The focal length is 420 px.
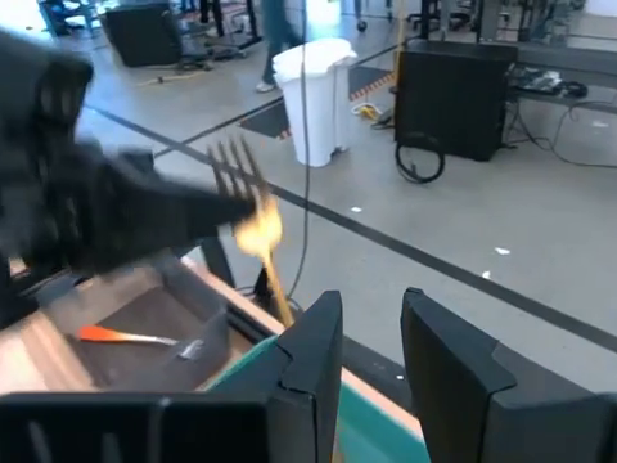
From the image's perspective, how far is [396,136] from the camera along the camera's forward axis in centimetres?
241.5

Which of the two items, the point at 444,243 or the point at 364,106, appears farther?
the point at 364,106

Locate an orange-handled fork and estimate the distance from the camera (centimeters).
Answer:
[121,336], 50.7 centimeters

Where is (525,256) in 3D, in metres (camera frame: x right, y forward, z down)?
(0.917, 1.696, 0.106)

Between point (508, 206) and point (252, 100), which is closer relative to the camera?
point (508, 206)

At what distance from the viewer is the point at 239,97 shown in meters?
3.522

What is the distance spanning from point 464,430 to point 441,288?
5.369 ft

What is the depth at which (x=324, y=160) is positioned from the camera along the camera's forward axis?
8.193ft

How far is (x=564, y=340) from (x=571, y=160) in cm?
128.1

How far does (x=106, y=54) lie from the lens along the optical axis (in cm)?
486.5

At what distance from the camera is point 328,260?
1.825 m

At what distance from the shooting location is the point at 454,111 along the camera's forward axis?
217.8 centimetres

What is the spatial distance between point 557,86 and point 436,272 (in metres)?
1.445

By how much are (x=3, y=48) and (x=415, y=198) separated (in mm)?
2034

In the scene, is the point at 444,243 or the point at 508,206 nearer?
the point at 444,243

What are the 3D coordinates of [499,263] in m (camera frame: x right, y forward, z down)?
(0.797, 1.681, 0.131)

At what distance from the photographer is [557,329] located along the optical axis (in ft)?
4.597

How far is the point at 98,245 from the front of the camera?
0.659 ft
